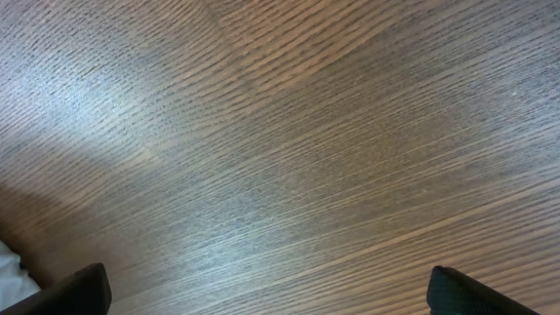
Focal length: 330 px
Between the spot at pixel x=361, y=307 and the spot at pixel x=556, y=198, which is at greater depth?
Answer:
the spot at pixel x=361, y=307
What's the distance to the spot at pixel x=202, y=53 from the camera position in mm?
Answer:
167 millimetres
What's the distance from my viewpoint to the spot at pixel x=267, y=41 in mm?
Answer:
162 millimetres
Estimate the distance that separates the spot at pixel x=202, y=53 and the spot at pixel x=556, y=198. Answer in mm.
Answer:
214 millimetres
